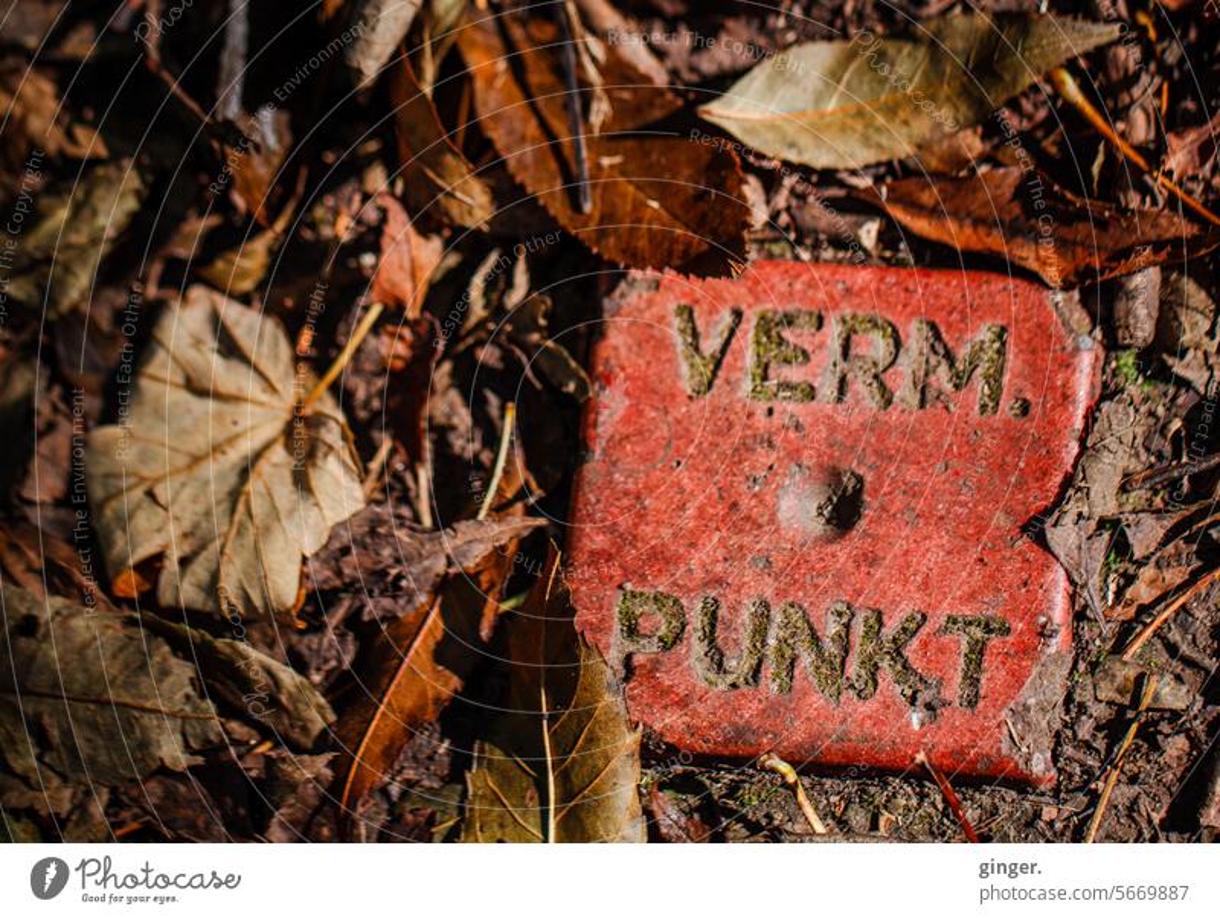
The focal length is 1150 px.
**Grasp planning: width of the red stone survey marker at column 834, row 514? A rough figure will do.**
About 11 cm

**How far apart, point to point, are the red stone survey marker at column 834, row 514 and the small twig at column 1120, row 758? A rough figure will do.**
About 8 cm

